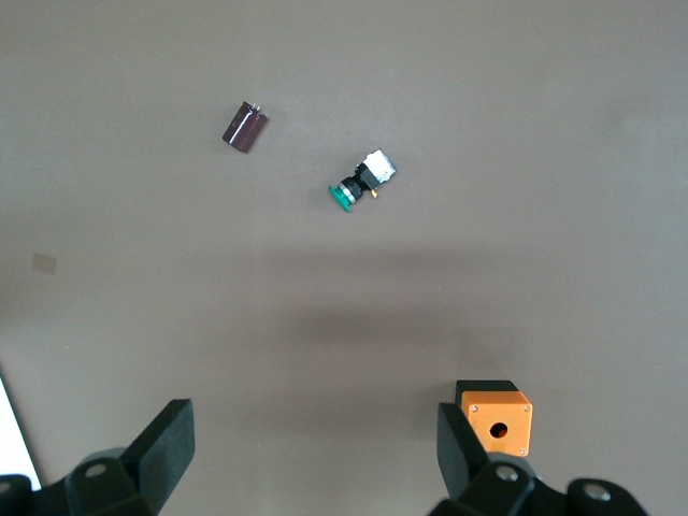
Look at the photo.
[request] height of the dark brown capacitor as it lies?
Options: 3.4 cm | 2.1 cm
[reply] 2.1 cm
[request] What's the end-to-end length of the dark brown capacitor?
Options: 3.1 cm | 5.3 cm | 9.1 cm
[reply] 5.3 cm
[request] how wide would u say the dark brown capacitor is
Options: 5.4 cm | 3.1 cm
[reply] 3.1 cm
